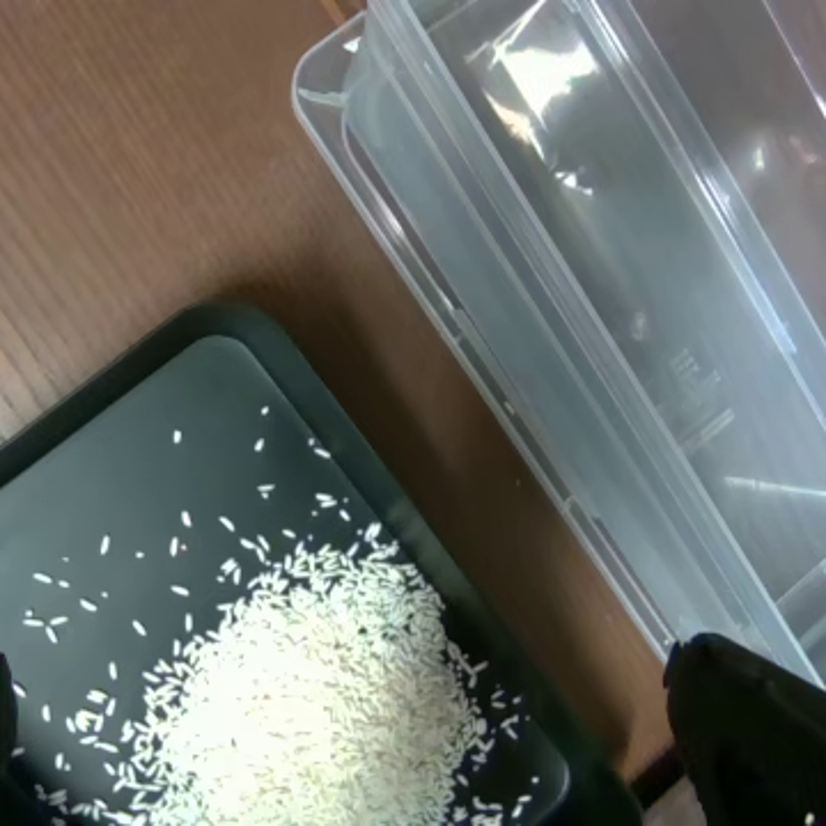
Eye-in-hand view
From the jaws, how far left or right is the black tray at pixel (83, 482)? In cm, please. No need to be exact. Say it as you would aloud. Left by nine centimetres.
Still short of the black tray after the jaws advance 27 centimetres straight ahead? No.
